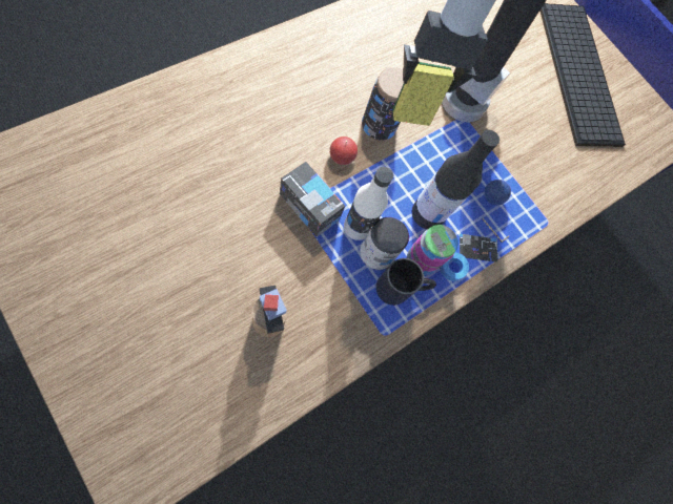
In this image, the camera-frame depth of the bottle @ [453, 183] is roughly 85.3 centimetres.
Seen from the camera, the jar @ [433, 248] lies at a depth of 88.9 centimetres.
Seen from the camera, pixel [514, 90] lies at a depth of 119.8 centimetres.
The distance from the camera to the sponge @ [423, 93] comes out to 67.8 centimetres.
